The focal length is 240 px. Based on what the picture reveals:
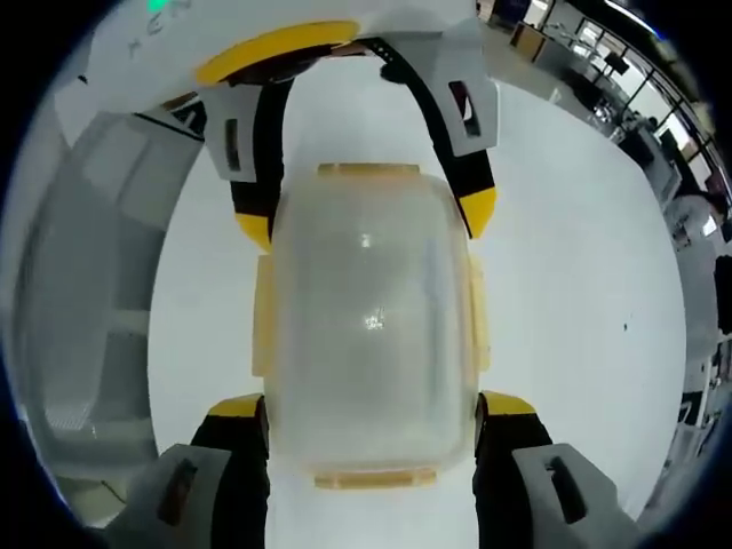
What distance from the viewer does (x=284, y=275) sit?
0.13 meters

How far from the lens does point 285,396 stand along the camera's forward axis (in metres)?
0.11

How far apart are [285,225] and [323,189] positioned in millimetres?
34

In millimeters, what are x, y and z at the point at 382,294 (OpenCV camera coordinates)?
(7, 7, 130)

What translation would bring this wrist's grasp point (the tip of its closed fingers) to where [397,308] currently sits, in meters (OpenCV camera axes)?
(0.004, -0.041, 0.001)

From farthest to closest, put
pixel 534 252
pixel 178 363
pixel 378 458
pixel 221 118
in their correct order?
pixel 534 252
pixel 178 363
pixel 378 458
pixel 221 118

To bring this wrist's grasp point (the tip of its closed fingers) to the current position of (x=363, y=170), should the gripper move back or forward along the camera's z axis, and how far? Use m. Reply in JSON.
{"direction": "forward", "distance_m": 0.020}

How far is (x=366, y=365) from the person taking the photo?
12.0cm

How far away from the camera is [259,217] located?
0.12 m

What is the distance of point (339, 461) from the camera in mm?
106

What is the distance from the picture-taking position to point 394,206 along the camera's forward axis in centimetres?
14.1

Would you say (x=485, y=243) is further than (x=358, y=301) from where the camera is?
Yes

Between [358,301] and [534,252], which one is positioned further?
[534,252]

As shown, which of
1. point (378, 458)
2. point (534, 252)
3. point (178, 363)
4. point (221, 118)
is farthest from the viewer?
point (534, 252)

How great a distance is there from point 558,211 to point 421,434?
305 millimetres

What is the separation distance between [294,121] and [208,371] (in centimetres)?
29.6

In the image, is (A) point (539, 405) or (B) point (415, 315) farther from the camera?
(A) point (539, 405)

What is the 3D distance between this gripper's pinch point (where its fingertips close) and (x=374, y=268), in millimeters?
64

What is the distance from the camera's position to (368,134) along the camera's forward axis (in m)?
0.24

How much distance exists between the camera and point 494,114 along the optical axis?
0.07 metres

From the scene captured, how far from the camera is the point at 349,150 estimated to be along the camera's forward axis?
9.21 inches

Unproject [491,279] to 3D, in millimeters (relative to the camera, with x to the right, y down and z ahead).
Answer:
(112, -2, 203)

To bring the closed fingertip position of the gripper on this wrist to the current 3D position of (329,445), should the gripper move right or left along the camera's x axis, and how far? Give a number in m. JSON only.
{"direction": "left", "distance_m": 0.033}

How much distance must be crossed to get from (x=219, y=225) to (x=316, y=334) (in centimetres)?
17.0

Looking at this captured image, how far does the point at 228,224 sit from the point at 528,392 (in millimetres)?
335

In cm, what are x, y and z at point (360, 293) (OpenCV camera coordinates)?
(-0.5, 0.6, 13.0)

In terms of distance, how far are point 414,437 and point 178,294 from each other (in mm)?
237
